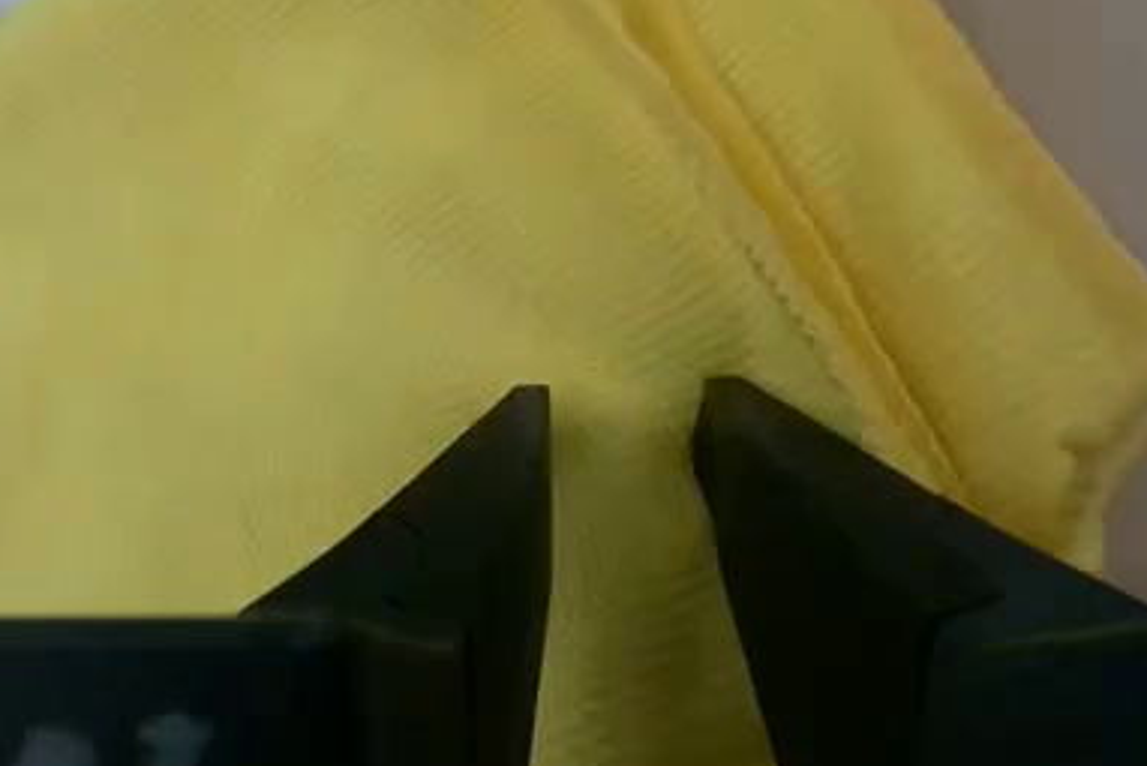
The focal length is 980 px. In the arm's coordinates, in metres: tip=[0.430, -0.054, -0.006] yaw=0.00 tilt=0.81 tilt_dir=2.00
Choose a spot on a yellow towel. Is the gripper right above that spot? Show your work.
Yellow towel: pixel (496, 106)
Spot straight below the gripper: (623, 426)
Gap right in the picture ≈ -0.014 m
Gap up in the picture ≈ 0.041 m
Picture right, in the arm's axes = (cos(yaw), sin(yaw)) = (cos(0.00), sin(0.00)) = (1.000, 0.000)
Picture up, in the arm's axes = (-sin(yaw), cos(yaw)) = (0.000, 1.000)
Move = gap right × picture right + gap up × picture up = -0.014 × (1.000, 0.000) + 0.041 × (0.000, 1.000) = (-0.014, 0.041) m
New position = tip + move = (0.430, -0.054) + (-0.014, 0.041) = (0.416, -0.013) m
Length of the move = √((-0.014)² + 0.041²) = 0.043 m
Lined up (within 0.02 m)? 0.043 ≥ 0.02, so no
